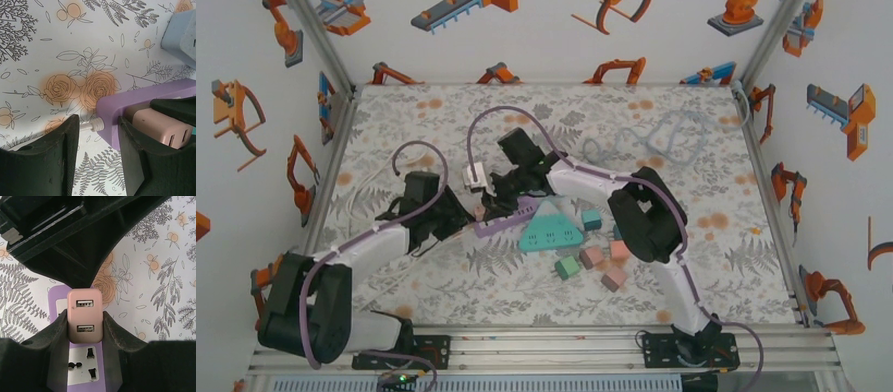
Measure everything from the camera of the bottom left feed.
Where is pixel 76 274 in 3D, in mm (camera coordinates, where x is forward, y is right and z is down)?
(132, -18, -16)

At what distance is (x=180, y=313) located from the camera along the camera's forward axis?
205 millimetres

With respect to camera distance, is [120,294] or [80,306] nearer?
[80,306]

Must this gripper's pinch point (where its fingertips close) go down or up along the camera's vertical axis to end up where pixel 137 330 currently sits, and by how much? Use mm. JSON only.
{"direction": "down", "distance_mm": 25}

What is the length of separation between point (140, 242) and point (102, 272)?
0.064 meters

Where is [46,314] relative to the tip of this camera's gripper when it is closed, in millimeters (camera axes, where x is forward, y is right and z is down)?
(37, -50, 5)

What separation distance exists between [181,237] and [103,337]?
19.7 centimetres

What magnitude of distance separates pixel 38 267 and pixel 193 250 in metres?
0.205

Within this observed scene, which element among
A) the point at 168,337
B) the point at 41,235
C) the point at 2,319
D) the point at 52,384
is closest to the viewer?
the point at 52,384

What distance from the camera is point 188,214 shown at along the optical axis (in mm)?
222

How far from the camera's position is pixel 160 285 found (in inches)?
8.12

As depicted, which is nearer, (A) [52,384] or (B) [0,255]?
(A) [52,384]

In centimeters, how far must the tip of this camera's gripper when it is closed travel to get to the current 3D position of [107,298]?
5.4

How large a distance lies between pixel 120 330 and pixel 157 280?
0.434 feet

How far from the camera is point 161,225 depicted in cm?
21.6

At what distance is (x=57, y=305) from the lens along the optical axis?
0.533ft

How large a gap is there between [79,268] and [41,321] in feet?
0.304

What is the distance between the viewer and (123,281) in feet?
0.660

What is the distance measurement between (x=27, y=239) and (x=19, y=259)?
0.016m

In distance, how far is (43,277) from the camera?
19.0cm

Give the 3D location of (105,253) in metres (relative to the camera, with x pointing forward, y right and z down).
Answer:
(0.115, 0.005, -0.029)

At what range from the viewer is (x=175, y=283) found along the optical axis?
209mm

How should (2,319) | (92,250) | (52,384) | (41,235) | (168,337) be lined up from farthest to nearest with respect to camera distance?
(168,337), (2,319), (92,250), (41,235), (52,384)

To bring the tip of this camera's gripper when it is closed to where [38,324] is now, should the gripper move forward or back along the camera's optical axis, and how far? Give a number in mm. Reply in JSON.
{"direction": "forward", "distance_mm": 34}

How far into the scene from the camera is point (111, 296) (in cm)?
19.7

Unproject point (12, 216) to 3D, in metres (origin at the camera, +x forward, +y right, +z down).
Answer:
(0.072, -0.040, -0.036)

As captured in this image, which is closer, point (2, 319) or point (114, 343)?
point (114, 343)
